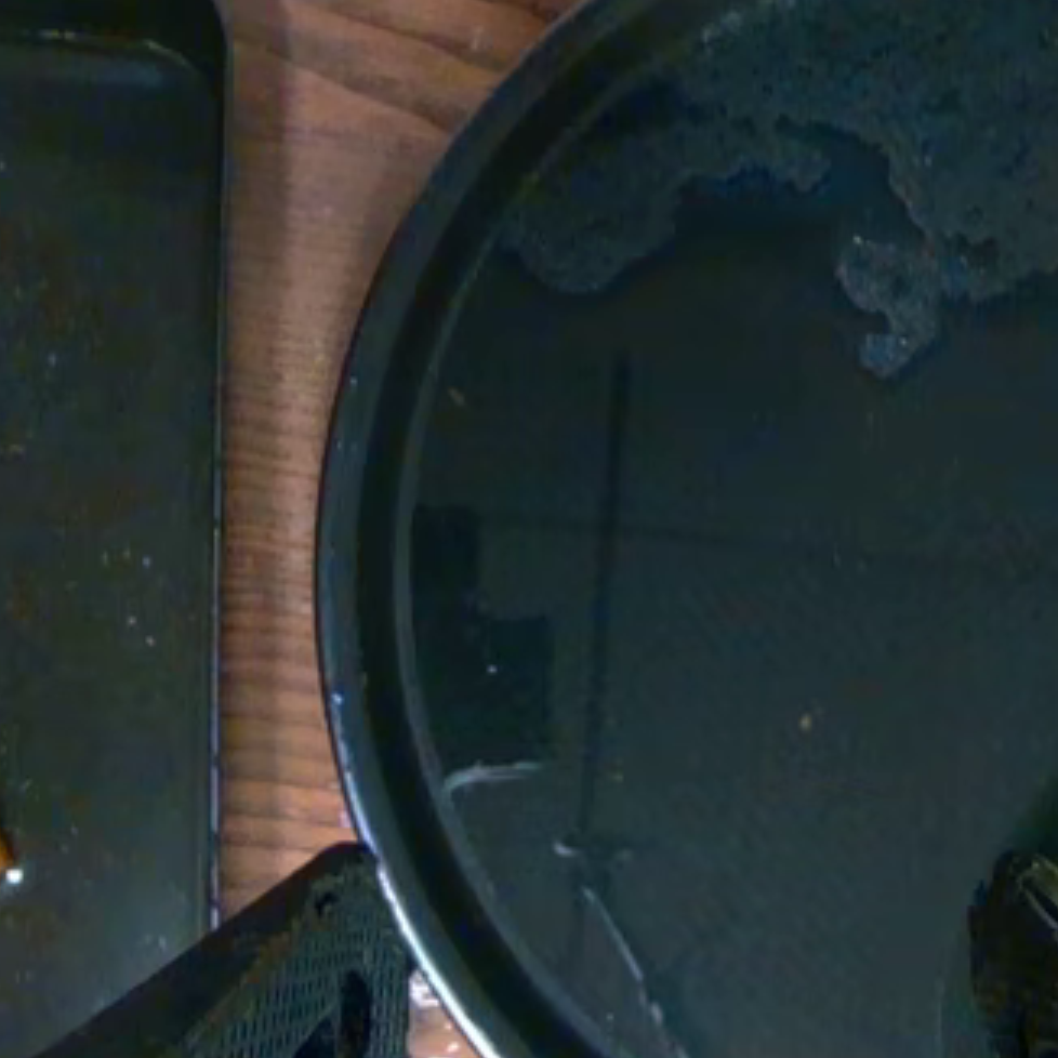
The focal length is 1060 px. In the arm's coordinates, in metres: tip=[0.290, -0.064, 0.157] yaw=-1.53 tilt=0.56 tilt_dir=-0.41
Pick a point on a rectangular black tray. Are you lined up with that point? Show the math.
Rectangular black tray: at (30, 335)
Where the gripper would land: (496, 699)
Gap right in the picture ≈ -0.104 m
Gap up in the picture ≈ 0.080 m
Picture right, in the arm's axes = (cos(yaw), sin(yaw)) = (cos(-1.53), sin(-1.53)) = (0.041, -0.999)
Picture up, in the arm's axes = (-sin(yaw), cos(yaw)) = (0.999, 0.041)
Move = gap right × picture right + gap up × picture up = -0.104 × (0.041, -0.999) + 0.080 × (0.999, 0.041) = (0.076, 0.107) m
Target = tip + move = (0.290, -0.064) + (0.076, 0.107) = (0.366, 0.043) m
Length of the move = √(0.076² + 0.107²) = 0.131 m
Lined up (within 0.02 m)? 0.131 ≥ 0.02, so no
